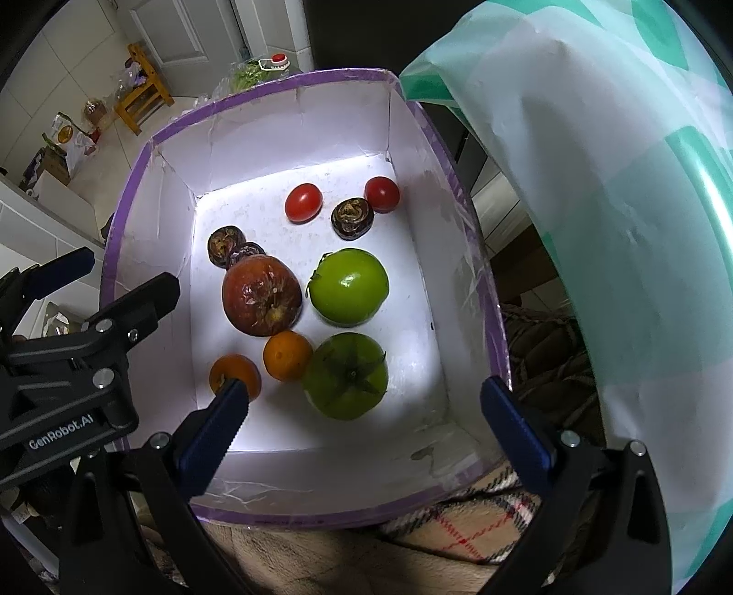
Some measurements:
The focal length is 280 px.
Query: Estimate the distance between the camera and the purple-rimmed white cardboard box at pixel (x=292, y=114). Answer "null" if you can't see it.
Result: Maybe 20.8 centimetres.
Query: Find a mottled red-brown pomegranate. Give the pixel, then the depth in cm. Answer "null" if you can't see it.
Result: (x=261, y=295), 17.8 centimetres
